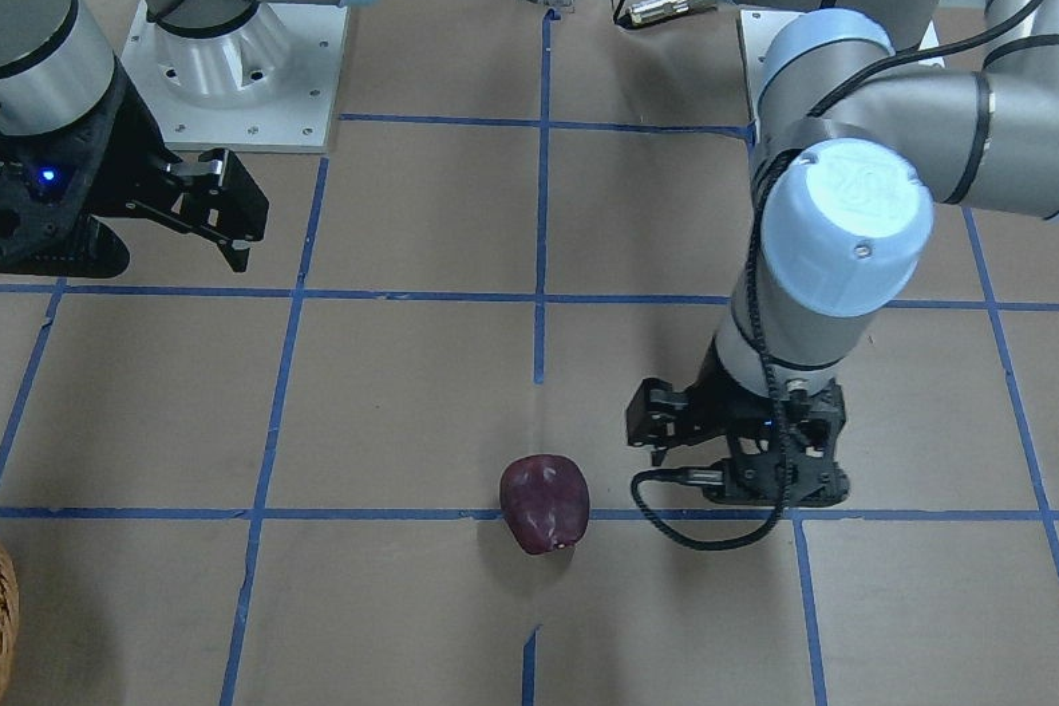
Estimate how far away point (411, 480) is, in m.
0.866
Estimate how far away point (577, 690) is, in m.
0.775
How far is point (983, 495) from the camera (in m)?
0.878
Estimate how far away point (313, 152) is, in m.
1.048
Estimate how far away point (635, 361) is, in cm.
94.2
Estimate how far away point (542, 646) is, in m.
0.796
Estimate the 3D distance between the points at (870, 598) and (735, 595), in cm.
12.1
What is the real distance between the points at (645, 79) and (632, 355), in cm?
38.9
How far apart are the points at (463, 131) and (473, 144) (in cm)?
2.7
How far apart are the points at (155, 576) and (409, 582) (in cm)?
21.6
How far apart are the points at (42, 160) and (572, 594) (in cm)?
53.0
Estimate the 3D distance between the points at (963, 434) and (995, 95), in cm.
48.3
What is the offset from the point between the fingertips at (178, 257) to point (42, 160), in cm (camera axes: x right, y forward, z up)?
1.4, -17.2, 2.5
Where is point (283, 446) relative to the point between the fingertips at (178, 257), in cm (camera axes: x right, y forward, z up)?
-1.8, 25.1, -14.5
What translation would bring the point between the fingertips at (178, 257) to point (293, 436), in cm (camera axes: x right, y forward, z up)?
-1.1, 25.8, -13.6
